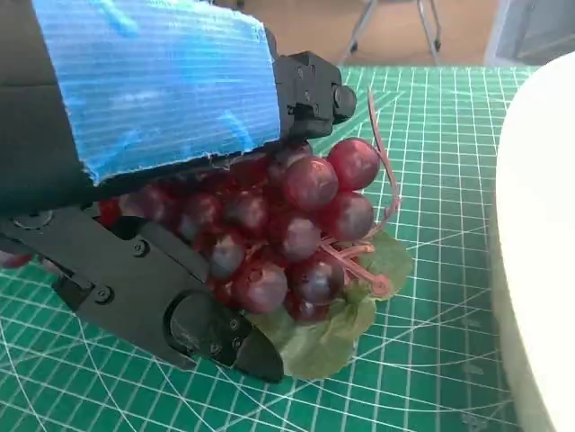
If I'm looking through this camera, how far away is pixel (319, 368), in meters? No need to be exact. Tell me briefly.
Pixel (319, 368) appears at a camera distance of 0.13 meters.

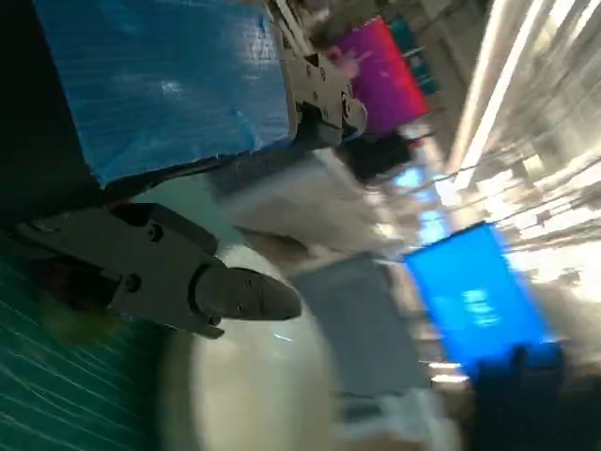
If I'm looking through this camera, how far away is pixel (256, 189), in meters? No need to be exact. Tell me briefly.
Pixel (256, 189) appears at a camera distance of 2.12 meters.

